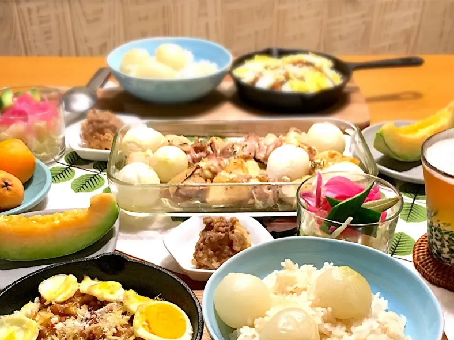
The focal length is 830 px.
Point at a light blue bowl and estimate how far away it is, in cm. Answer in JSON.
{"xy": [378, 280], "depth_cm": 56.8}
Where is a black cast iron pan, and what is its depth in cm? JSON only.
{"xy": [305, 98], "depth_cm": 83.4}
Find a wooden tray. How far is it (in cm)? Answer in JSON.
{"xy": [230, 106], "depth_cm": 89.1}
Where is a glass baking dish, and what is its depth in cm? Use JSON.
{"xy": [220, 190], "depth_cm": 66.8}
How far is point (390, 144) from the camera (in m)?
0.731
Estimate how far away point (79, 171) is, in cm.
75.9
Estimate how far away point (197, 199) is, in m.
0.678
